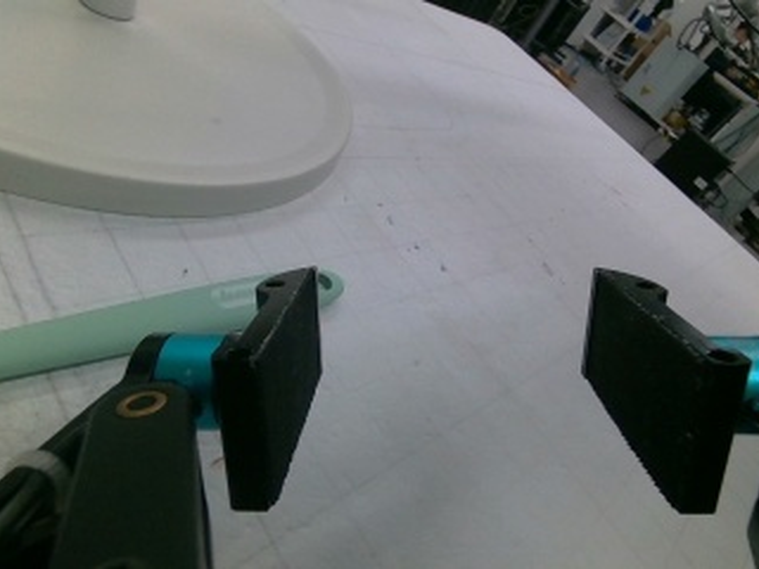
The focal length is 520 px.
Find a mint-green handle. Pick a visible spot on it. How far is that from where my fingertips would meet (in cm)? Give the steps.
Where the fingertips would meet: at (449, 318), depth ≈ 11.4 cm
Mint-green handle: at (96, 335), depth ≈ 11.5 cm
Ahead = object depth - fingertip depth = 11.5 - 11.4 = 0.1 cm
Right of the fingertips ≈ -7.9 cm
Down from the fingertips ≈ 0.4 cm
Distance = √(ahead² + right² + down²) = √(0.1² + (-7.9)² + 0.4²) = 7.9 cm
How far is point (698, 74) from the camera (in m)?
4.172
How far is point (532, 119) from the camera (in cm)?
44.4
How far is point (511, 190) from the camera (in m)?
0.310
